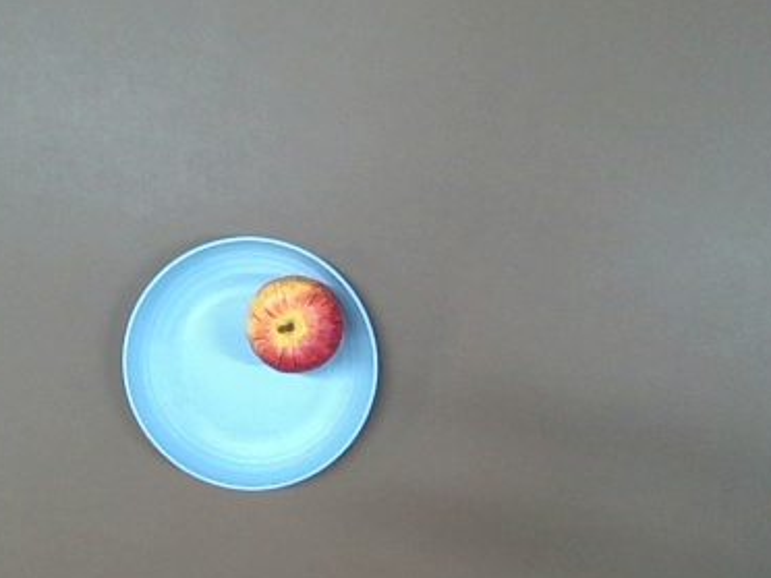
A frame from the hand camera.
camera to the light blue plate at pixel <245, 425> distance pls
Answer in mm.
I'd say 656 millimetres.
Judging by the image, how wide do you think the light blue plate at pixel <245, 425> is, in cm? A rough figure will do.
I'd say 20 centimetres.
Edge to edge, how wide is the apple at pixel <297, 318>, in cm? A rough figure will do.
7 centimetres or so.
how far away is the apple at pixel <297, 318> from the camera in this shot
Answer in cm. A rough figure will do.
It's 59 centimetres away.
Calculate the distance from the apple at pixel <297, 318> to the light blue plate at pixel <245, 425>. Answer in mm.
About 117 millimetres apart.
